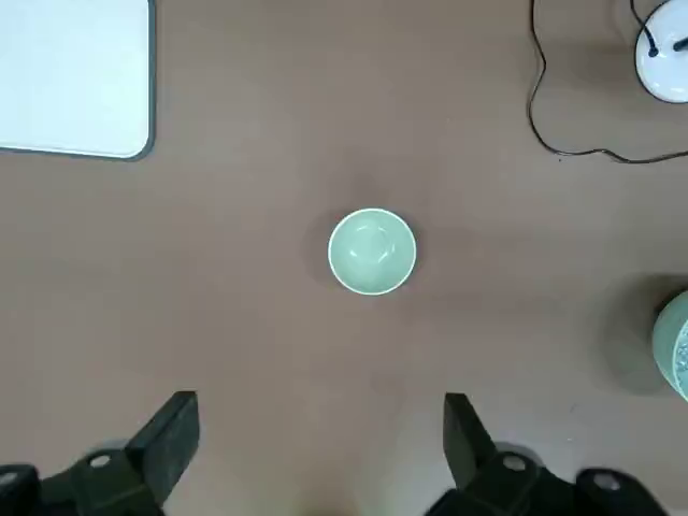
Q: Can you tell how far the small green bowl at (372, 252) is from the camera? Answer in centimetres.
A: 61.2 cm
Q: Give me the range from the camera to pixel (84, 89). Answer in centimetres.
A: 57.7 cm
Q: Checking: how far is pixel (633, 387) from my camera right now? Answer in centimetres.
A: 66.6 cm
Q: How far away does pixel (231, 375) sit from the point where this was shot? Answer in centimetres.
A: 66.4 cm
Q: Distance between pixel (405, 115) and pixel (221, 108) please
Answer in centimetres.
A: 26.0 cm
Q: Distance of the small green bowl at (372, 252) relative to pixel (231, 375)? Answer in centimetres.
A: 30.0 cm
